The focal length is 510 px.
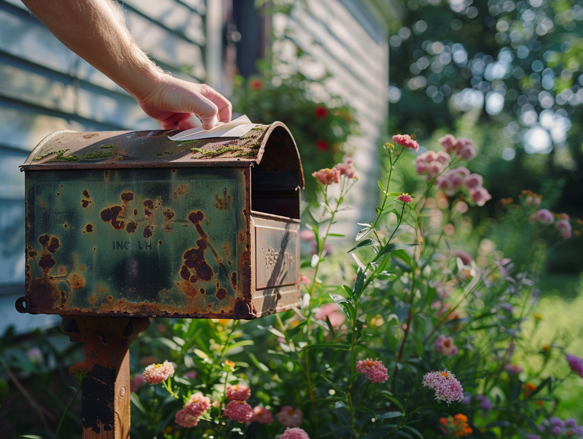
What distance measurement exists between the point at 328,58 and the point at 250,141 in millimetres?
4024

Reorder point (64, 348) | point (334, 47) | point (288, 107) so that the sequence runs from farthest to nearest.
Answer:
point (334, 47), point (288, 107), point (64, 348)

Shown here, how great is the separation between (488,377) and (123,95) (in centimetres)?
212

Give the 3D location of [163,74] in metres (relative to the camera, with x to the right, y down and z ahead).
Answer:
(-0.34, -0.39, 1.35)

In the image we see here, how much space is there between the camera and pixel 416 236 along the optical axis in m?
1.55

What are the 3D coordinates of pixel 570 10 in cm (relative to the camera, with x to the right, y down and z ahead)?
(739, -553, 1338)

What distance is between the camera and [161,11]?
2678 millimetres

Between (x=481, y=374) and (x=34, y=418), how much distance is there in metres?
1.80

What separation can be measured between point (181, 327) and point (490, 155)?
13.3m

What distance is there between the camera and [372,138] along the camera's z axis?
21.0ft

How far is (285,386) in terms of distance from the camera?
1738 mm

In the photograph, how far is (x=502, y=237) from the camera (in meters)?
5.96

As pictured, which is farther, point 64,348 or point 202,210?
point 64,348

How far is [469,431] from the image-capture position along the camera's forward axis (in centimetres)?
142

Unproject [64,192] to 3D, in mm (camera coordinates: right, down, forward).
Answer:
(-540, -64, 1201)

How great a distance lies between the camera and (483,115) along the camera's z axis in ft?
61.1

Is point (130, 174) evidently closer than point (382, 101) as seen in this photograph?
Yes

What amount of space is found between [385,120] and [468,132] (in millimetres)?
4007

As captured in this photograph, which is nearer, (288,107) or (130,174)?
(130,174)

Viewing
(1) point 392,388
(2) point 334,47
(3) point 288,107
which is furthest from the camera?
(2) point 334,47

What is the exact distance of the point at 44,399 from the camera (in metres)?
2.18

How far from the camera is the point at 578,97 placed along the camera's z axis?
52.7ft

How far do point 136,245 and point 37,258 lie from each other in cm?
25
